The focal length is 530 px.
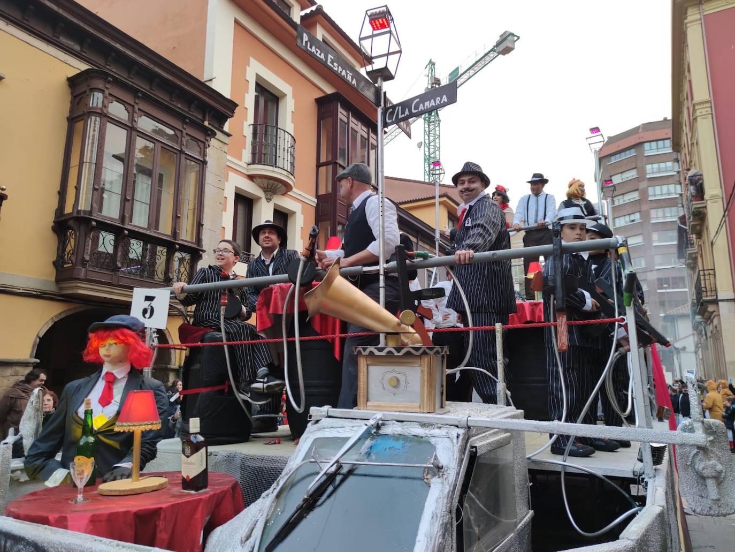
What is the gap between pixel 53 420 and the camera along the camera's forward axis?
320 centimetres

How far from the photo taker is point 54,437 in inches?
126

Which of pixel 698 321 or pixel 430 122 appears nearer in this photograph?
pixel 698 321

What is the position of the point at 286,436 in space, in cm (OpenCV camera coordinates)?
(-68, 135, 450)

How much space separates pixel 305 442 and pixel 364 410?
0.98ft

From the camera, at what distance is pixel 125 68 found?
11.9m

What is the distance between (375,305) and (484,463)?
0.96 metres

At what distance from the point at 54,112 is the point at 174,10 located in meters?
6.17

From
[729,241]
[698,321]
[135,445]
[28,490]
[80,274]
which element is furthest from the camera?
[698,321]

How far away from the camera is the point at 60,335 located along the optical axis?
12984 mm

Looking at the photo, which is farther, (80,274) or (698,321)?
(698,321)

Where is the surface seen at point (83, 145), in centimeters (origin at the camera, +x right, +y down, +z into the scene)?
(-573, -264, 1079)

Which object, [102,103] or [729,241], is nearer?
[102,103]

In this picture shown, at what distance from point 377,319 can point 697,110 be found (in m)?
26.0

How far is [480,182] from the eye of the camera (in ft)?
13.7

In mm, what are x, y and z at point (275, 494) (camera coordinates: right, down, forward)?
(-367, 872, 2135)

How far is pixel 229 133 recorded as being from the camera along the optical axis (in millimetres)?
14414

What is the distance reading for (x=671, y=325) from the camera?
58.7 m

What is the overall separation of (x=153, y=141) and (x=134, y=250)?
267cm

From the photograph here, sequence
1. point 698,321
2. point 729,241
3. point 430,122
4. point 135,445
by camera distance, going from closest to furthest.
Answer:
point 135,445, point 729,241, point 698,321, point 430,122

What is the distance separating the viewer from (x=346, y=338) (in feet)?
12.3

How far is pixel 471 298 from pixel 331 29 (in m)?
16.6

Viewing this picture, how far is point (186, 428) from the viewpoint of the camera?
13.8 ft
